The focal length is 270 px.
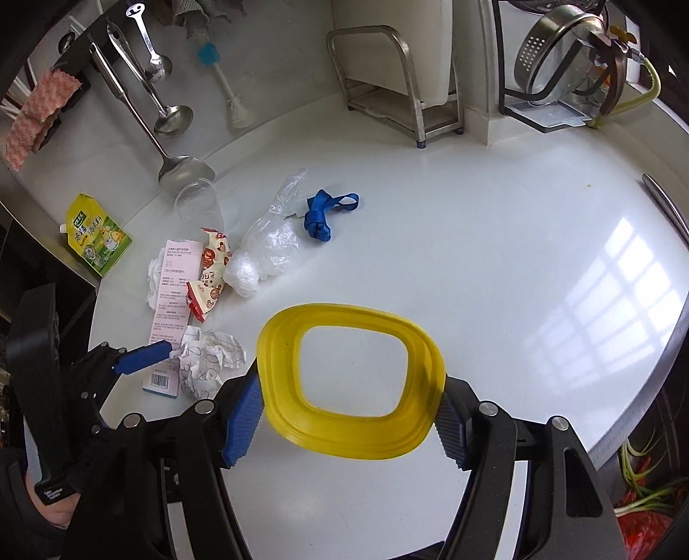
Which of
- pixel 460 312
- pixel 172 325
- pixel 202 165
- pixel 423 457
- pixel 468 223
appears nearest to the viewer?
pixel 423 457

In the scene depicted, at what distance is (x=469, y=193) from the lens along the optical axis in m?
0.24

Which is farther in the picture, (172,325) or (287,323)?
(172,325)

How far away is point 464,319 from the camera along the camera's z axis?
18.4 centimetres

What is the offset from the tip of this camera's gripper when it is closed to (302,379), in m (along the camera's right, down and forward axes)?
(-0.035, 0.030, 0.066)

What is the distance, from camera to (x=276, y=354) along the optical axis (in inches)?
3.86

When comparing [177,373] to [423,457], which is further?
[177,373]

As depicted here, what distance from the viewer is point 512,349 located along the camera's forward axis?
0.16 metres

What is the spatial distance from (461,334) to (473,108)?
0.964ft

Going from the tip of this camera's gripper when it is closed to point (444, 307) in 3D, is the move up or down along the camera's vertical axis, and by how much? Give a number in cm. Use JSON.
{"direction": "up", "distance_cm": 2.6}

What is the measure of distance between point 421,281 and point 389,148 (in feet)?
0.69

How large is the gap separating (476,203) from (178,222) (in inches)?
17.79

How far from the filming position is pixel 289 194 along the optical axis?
0.751ft

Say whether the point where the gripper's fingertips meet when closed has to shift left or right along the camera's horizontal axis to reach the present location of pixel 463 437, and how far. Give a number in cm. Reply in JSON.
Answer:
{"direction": "right", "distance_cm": 3.4}

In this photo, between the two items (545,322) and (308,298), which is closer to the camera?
(545,322)

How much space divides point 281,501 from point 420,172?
1.141 ft

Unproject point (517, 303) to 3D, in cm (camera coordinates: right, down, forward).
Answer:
(13.4, 0.8, 17.6)

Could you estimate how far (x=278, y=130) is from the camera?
409 millimetres

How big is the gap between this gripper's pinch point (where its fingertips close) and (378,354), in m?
0.07

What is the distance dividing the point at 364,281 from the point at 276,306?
0.08 meters

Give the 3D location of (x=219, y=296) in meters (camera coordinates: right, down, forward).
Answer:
(-0.136, 0.003, 0.262)

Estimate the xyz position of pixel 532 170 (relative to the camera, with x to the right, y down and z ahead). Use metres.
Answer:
(0.225, -0.148, 0.235)

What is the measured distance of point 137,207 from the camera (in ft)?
1.29

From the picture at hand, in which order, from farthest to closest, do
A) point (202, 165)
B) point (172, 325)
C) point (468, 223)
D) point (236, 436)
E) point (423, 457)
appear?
point (202, 165), point (172, 325), point (468, 223), point (423, 457), point (236, 436)

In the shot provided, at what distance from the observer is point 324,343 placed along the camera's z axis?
205mm

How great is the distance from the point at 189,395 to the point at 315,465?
14.6 centimetres

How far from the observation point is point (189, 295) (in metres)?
0.23
